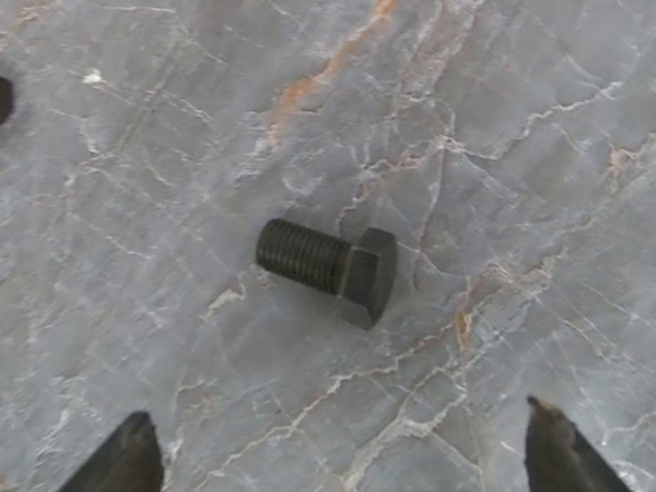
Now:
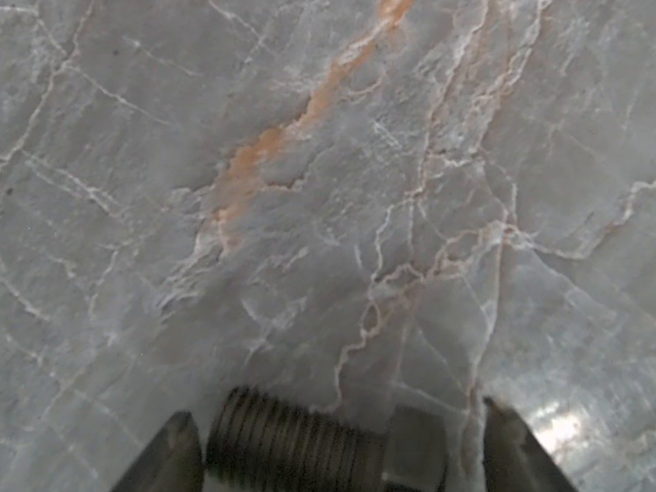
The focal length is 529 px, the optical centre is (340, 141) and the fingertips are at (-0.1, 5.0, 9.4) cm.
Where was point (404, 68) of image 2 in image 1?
[387, 43]
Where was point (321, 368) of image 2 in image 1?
[327, 220]
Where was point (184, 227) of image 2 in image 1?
[250, 134]
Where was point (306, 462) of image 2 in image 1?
[311, 252]
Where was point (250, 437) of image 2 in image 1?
[279, 241]
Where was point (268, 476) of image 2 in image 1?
[288, 259]
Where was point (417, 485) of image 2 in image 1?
[371, 251]
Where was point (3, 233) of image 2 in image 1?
[147, 135]
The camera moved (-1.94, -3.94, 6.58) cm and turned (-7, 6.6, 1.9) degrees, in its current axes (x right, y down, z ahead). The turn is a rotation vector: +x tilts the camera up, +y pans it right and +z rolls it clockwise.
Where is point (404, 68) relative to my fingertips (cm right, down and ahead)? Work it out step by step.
In image 1: (387, 43)
Lens distortion: small
With the camera's turn undone = (387, 43) rotated by (7, -6.6, -1.9) degrees = (322, -26)
Disparity in y = -26 - 68 = -94 px
Pixels from centre = -26 - 141 = -167 px
Depth = (focal length * move down - pixels from centre * move ahead) / disparity = (529 * (-3.94) - (-167) * 6.58) / (-94) = (-2084.26 - (-1098.86)) / (-94) = -985.4 / (-94) = 10.5 cm
Right of the camera = (x - centre x) * depth / focal length = (404 - 340) * 10.5 / 529 = 1.3 cm
Down from the camera = (y - centre y) * depth / focal length = (68 - 141) * 10.5 / 529 = -1.4 cm
From the fingertips = (right, down, depth) - fingertips = (1.3, -1.4, 10.5) - (-0.1, 5.0, 9.4) = (1.4, -6.4, 1.1) cm
Between the fingers? no
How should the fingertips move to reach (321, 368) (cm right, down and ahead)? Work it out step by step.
In image 1: (327, 220)
Lens distortion: small
With the camera's turn undone = (327, 220) rotated by (7, -6.6, -1.9) degrees = (268, 157)
Disparity in y = 157 - 368 = -211 px
Pixels from centre = 157 - 141 = 16 px
Depth = (focal length * move down - pixels from centre * move ahead) / disparity = (529 * (-3.94) - 16 * 6.58) / (-211) = (-2084.26 - 105.28) / (-211) = -2189.54 / (-211) = 10.4 cm
Right of the camera: about -0.4 cm
Down from the camera: about 4.1 cm
From the fingertips = (right, down, depth) - fingertips = (-0.4, 4.1, 10.4) - (-0.1, 5.0, 9.4) = (-0.3, -0.9, 1.0) cm
Between the fingers? maybe
